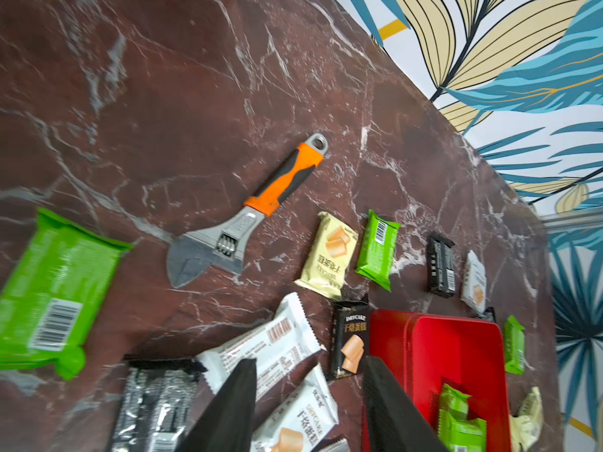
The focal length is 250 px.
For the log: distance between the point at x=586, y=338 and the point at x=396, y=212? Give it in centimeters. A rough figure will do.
63 cm
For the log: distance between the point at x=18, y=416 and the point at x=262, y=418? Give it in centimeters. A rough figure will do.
15 cm
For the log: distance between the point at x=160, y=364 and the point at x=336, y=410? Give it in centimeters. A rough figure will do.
17 cm
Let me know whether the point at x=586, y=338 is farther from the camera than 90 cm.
No
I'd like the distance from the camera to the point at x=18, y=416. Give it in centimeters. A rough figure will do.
15 cm
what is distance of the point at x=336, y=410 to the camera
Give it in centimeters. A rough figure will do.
25 cm
